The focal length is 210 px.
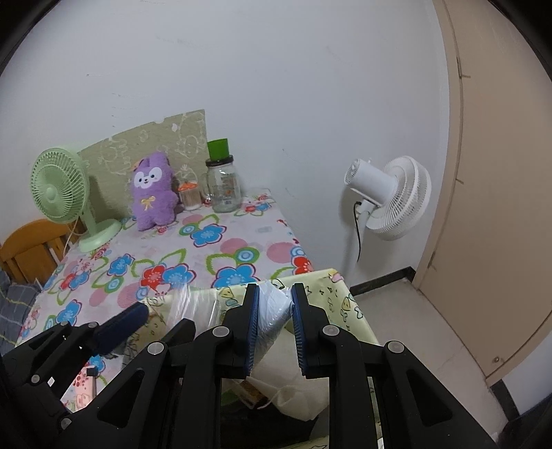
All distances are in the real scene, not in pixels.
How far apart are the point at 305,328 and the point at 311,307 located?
16mm

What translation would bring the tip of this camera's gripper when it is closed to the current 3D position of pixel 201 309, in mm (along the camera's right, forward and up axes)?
(-66, 45, -28)

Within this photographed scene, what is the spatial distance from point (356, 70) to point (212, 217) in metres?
0.692

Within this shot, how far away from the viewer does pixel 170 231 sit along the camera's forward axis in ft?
1.636

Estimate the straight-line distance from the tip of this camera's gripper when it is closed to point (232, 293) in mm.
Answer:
72

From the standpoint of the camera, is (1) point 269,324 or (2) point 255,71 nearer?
(1) point 269,324

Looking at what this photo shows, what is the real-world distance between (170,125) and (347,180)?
0.577m

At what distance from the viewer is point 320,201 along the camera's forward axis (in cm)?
77.4

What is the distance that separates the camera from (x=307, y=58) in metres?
0.492

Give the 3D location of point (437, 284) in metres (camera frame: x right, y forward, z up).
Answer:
(0.964, 0.958, -0.282)

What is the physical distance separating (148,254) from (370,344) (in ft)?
1.552

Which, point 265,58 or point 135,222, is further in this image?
point 135,222

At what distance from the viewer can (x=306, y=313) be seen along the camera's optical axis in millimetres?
93

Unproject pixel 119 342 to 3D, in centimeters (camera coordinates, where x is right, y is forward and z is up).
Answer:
(-10.5, 10.3, -7.2)

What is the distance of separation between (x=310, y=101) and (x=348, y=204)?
1.387ft

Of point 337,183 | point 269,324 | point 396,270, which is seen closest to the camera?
point 269,324

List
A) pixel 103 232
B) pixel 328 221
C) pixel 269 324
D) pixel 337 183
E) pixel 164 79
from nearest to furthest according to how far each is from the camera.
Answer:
1. pixel 269 324
2. pixel 164 79
3. pixel 103 232
4. pixel 337 183
5. pixel 328 221

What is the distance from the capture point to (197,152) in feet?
1.935

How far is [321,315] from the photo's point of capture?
92 mm

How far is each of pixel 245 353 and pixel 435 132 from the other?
1.134 meters

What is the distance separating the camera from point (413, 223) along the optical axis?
20.36 inches

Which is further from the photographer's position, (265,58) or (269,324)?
(265,58)

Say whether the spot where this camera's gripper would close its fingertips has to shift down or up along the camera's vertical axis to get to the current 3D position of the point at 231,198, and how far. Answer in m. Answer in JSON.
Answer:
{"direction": "up", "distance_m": 0.135}

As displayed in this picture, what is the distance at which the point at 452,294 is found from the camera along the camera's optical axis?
84.6 centimetres

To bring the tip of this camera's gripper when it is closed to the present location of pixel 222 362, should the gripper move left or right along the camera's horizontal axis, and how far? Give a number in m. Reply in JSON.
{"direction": "left", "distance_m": 0.020}

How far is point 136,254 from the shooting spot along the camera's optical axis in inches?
16.69

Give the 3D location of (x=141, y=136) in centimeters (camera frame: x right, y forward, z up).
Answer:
(-41.0, 51.1, 31.1)
